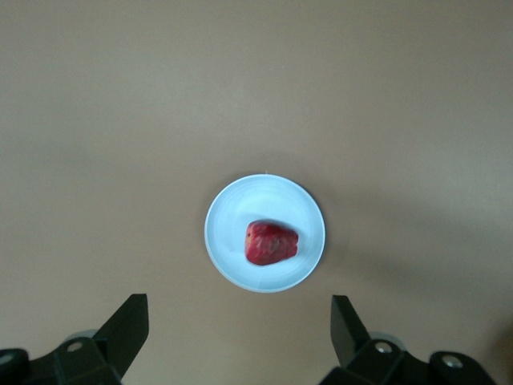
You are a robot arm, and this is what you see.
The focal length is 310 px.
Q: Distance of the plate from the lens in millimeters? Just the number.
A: 526
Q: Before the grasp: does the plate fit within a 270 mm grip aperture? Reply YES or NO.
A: YES
